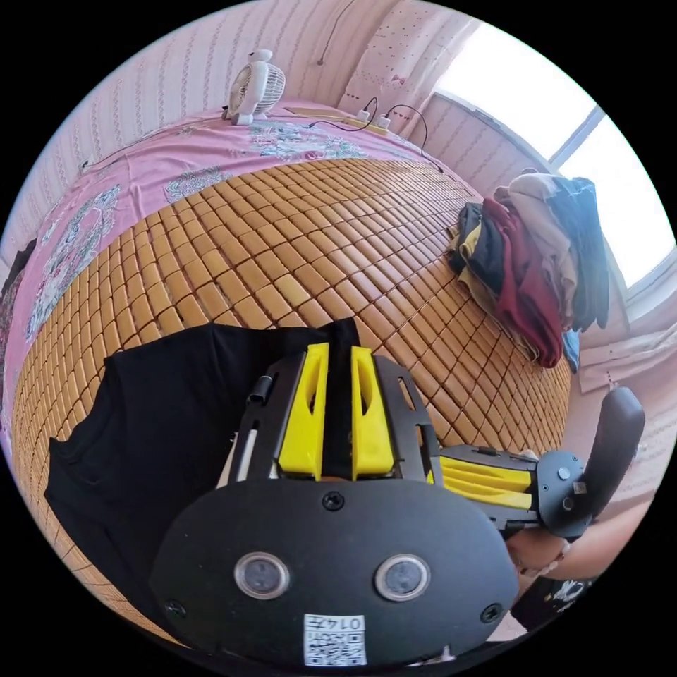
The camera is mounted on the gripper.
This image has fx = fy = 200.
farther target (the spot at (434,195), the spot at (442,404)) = spot at (434,195)
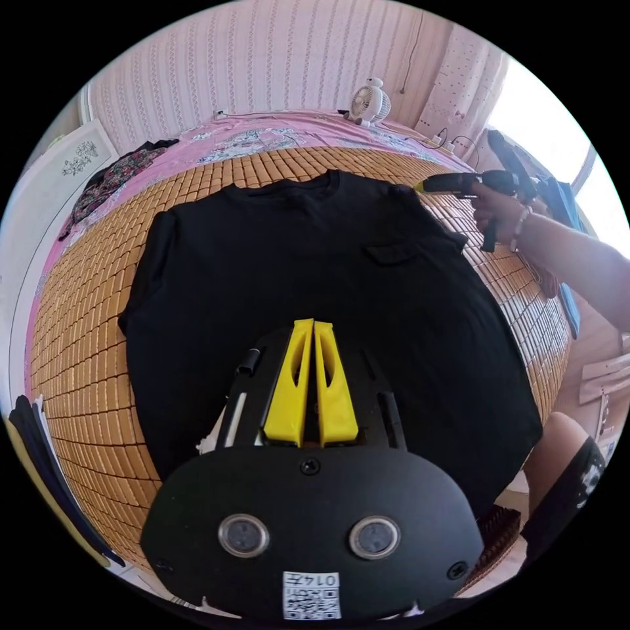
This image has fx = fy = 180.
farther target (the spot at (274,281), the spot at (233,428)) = spot at (274,281)
